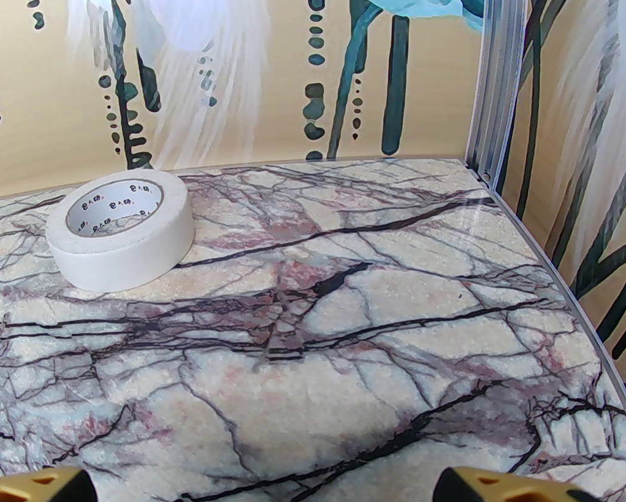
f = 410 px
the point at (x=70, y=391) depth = 198 mm
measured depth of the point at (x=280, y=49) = 374 mm
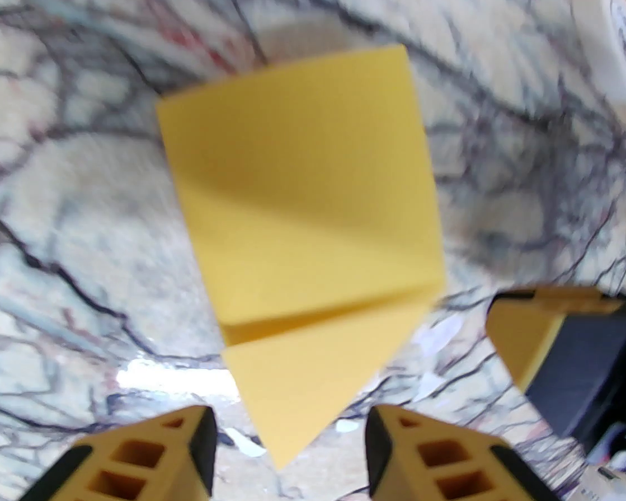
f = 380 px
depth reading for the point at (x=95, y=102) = 122 mm
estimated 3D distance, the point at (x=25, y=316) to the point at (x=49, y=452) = 89 mm
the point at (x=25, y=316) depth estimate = 130 mm
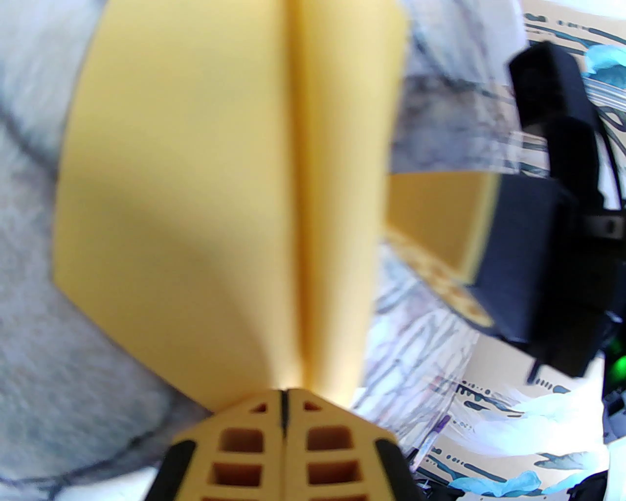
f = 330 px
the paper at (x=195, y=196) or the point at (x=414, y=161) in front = the paper at (x=195, y=196)
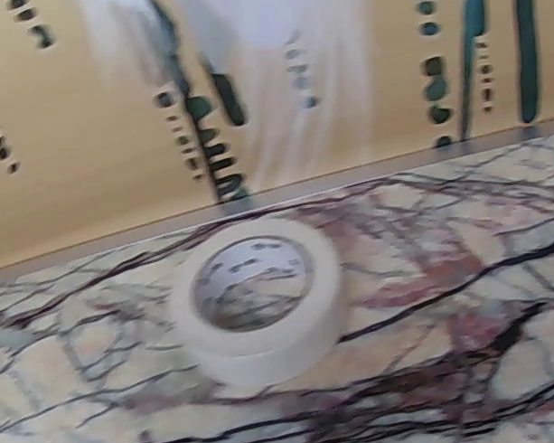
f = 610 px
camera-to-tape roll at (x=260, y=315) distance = 398 mm
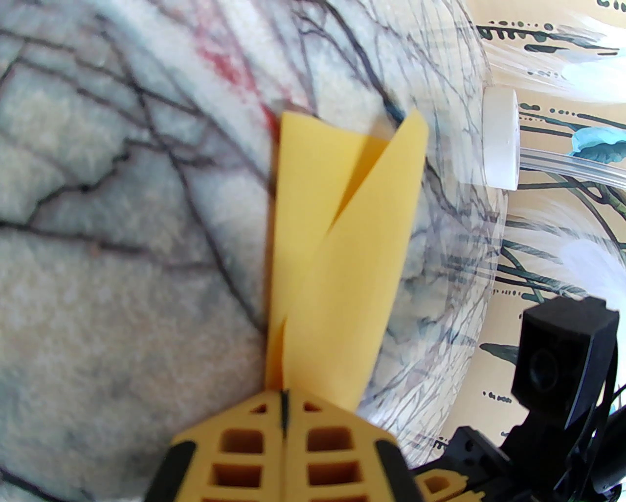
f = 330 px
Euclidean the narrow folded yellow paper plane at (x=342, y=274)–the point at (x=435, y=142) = 111 mm
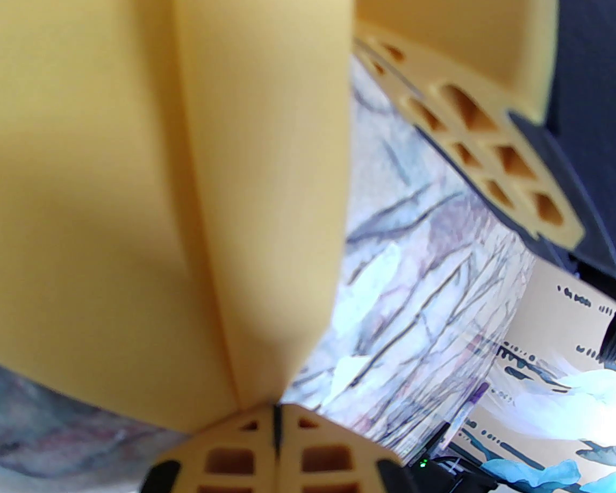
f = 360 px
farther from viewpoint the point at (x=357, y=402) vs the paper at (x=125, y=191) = the point at (x=357, y=402)
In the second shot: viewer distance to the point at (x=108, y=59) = 119 mm
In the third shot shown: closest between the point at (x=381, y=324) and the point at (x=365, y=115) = the point at (x=365, y=115)
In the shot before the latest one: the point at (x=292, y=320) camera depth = 90 mm
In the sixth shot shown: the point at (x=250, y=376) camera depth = 79 mm
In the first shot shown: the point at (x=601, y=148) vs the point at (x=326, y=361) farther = the point at (x=601, y=148)
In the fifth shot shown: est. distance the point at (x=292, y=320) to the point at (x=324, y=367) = 24 mm
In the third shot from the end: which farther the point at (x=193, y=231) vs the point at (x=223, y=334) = the point at (x=193, y=231)
